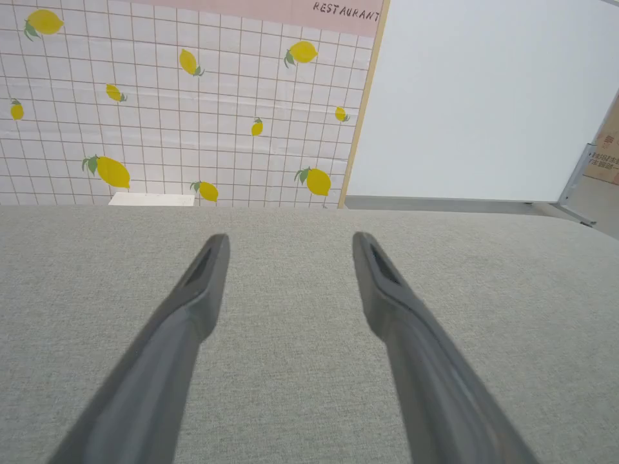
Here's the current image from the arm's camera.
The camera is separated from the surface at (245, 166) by 84 cm.
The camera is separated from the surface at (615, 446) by 23 cm.
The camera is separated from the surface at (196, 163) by 80 cm.
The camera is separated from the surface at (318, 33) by 71 cm.
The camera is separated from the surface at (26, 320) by 21 cm.
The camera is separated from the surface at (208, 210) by 39 cm.
